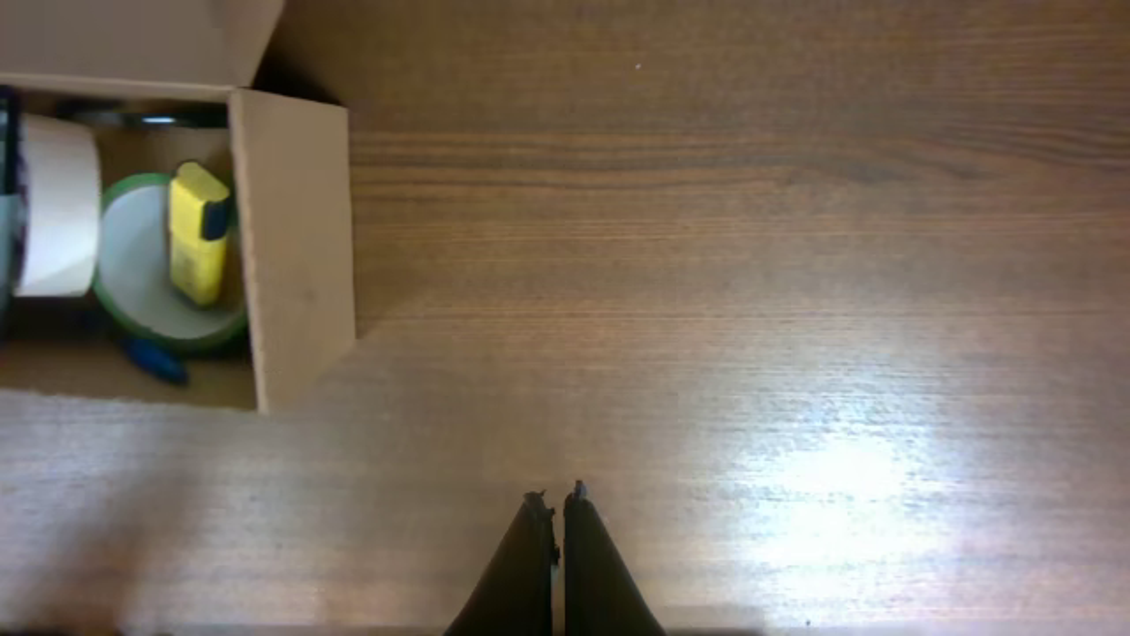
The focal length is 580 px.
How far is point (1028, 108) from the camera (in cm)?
28.9
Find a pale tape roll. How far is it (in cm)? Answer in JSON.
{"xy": [60, 152], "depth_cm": 26.2}
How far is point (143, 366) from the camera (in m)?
0.274
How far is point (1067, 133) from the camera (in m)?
0.291
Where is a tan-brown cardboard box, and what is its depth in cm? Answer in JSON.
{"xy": [173, 50], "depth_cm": 22.3}
